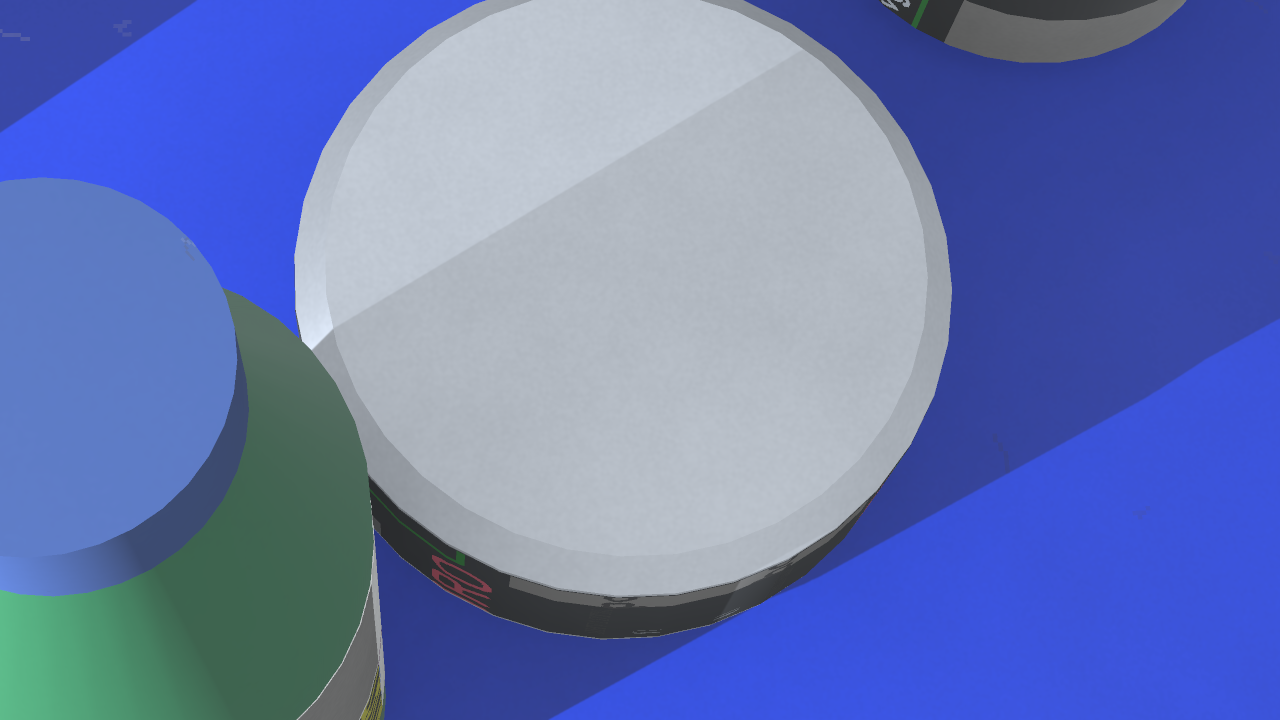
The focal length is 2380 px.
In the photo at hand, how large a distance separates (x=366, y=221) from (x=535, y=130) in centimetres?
2.5

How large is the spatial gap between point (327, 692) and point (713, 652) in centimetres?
9.9

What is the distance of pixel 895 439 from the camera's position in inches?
11.85

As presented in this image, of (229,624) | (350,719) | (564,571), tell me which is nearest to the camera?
(229,624)

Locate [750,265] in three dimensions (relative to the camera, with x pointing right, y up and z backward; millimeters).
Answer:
(14, 12, -304)

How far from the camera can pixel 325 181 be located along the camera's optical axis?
1.000ft

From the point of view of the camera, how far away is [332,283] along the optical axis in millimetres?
299

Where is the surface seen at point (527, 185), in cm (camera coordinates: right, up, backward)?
(-1.4, 2.2, -30.5)

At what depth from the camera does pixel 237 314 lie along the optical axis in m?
0.215

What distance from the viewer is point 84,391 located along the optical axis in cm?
17.8

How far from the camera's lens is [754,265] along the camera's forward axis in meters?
0.304

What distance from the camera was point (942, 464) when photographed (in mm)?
335

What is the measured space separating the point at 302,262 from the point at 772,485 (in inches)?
2.59

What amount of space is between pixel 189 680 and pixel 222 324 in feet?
0.131

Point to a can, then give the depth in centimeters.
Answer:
(622,306), 30.1 centimeters

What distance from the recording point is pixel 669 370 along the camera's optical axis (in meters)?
0.299

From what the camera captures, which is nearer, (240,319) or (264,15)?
(240,319)

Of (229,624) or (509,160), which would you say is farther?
(509,160)
